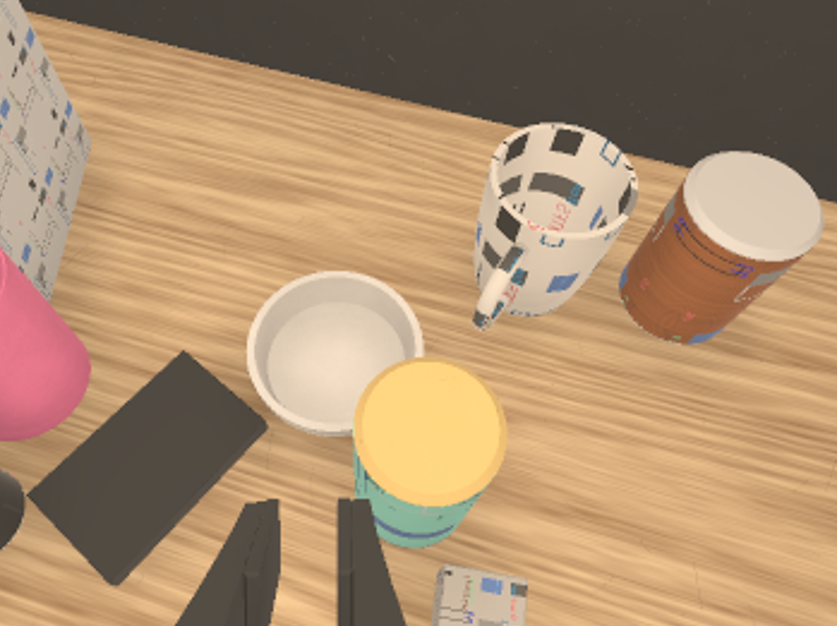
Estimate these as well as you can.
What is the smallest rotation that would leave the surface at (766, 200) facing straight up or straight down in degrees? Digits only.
0
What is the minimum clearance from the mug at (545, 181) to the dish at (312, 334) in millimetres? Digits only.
32
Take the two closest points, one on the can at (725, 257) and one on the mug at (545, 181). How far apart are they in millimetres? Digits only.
23
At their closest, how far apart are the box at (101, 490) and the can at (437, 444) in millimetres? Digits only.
61
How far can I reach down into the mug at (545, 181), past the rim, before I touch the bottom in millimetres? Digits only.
100
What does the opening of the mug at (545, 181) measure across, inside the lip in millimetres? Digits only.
75
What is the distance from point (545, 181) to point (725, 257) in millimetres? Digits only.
122
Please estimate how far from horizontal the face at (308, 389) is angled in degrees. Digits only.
0
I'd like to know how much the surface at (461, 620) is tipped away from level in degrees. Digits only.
0
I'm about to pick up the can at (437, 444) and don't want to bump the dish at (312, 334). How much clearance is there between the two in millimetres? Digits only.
5
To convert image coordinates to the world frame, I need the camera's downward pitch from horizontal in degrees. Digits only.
62
